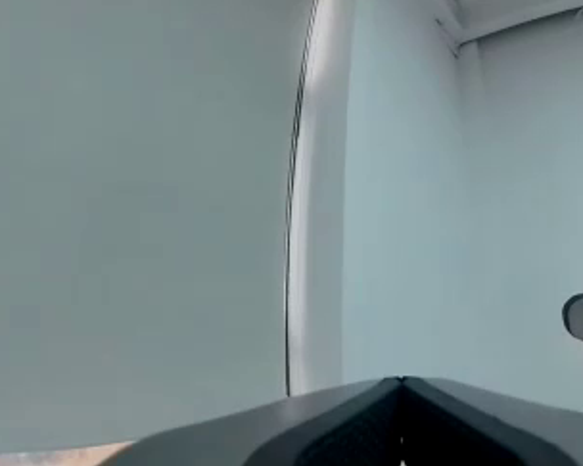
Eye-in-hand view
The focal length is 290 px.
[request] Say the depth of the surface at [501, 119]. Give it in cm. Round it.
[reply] About 124cm.
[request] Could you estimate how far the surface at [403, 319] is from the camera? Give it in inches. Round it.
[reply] About 33in.
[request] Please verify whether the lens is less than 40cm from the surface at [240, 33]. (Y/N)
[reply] N.
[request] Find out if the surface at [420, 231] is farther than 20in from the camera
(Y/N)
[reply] Y.
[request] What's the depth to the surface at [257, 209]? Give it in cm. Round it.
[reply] About 84cm.
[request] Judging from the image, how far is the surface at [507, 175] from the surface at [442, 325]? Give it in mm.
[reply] About 891mm.
